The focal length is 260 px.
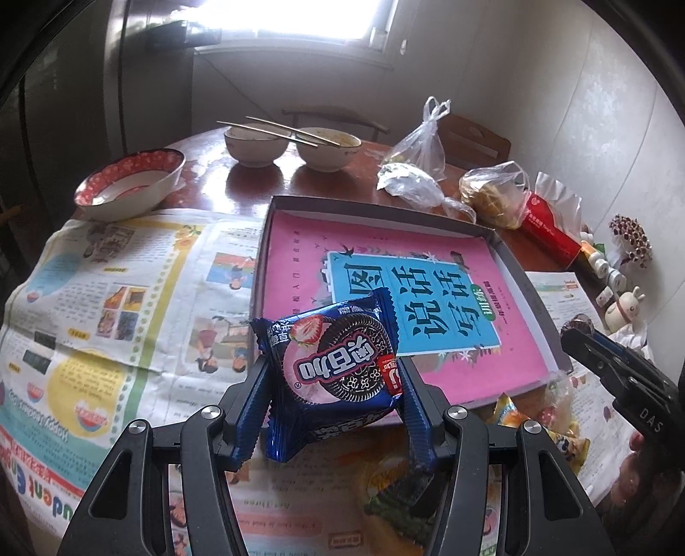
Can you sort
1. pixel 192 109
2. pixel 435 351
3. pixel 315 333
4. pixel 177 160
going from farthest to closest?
1. pixel 192 109
2. pixel 177 160
3. pixel 435 351
4. pixel 315 333

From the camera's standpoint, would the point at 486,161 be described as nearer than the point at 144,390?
No

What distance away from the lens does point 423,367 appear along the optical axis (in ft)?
0.646

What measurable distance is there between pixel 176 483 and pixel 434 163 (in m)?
0.574

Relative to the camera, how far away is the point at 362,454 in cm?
13.8

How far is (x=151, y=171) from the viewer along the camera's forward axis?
302mm

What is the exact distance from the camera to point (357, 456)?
13.6 centimetres

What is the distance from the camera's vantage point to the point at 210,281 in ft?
0.717

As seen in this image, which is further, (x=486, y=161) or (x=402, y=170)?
(x=486, y=161)

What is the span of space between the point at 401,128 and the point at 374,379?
134.1 centimetres

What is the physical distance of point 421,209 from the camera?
0.377 m

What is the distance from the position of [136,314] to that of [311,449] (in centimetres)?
17.7

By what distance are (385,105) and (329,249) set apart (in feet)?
3.786

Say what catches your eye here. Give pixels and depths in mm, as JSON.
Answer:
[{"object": "newspaper", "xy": [128, 299], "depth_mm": 181}, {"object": "dark shallow box", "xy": [519, 273], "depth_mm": 281}]

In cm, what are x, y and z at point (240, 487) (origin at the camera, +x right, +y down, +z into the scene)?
(-6.0, 12.0, 12.3)

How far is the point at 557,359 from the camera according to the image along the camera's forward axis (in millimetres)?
210

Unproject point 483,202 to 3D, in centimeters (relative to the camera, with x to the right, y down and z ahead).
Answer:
(26.8, -16.7, 41.2)

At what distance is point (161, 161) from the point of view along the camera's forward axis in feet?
0.984
